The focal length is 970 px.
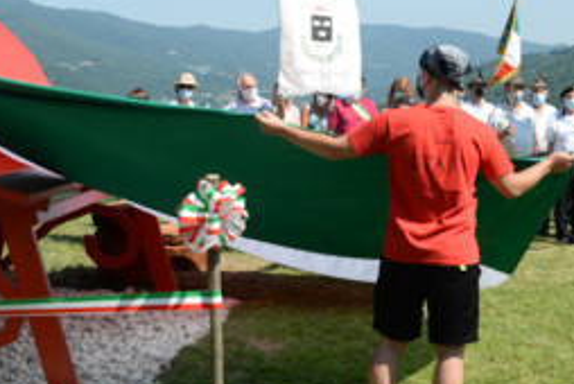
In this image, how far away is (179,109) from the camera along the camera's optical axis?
503 cm

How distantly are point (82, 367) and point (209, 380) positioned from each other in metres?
0.83

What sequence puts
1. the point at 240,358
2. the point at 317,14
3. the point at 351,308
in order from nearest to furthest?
the point at 240,358 < the point at 351,308 < the point at 317,14

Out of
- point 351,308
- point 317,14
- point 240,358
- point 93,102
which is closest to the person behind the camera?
point 93,102

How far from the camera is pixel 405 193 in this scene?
13.8ft

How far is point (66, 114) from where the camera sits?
5085 millimetres

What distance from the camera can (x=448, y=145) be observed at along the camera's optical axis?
13.5 ft

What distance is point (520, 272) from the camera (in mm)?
8684

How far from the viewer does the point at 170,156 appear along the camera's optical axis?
5298 mm

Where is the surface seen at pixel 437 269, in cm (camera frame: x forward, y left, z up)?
(416, -65, -34)

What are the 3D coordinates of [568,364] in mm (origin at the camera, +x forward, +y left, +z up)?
(5875, -1733, -1065)

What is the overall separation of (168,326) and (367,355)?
5.11 ft

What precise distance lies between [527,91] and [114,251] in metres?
6.15

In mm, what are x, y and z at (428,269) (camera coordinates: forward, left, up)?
(4175, -615, -338)

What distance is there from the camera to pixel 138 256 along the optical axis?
7858 mm

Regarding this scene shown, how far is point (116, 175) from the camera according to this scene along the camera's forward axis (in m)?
5.37

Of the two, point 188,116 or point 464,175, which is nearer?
point 464,175

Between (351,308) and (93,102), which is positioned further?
(351,308)

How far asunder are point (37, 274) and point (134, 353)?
965mm

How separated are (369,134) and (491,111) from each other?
24.9 feet

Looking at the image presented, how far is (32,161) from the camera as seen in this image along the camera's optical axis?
17.7ft

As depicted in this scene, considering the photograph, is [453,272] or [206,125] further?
[206,125]

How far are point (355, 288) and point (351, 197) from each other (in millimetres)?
2835
